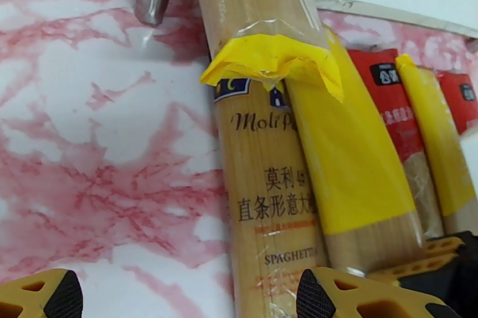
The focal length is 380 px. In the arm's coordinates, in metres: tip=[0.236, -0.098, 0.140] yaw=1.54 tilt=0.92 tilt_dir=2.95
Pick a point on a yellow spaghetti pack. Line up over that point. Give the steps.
Yellow spaghetti pack: pixel (265, 32)
Going straight down, the gripper lands at: (122, 269)
Gap right in the picture ≈ 0.056 m
Gap up in the picture ≈ 0.111 m
Picture right, in the arm's axes = (cos(yaw), sin(yaw)) = (cos(1.54), sin(1.54)) = (0.031, 1.000)
Picture up, in the arm's axes = (-sin(yaw), cos(yaw)) = (-1.000, 0.031)
Move = gap right * picture right + gap up * picture up = 0.056 * (0.031, 1.000) + 0.111 * (-1.000, 0.031) = (-0.109, 0.059) m
New position = tip + move = (0.236, -0.098) + (-0.109, 0.059) = (0.127, -0.039) m
Length of the move = sqrt((-0.109)^2 + 0.059^2) = 0.124 m
Lined up before the move (within 0.02 m)? 0.124 >= 0.02, so no
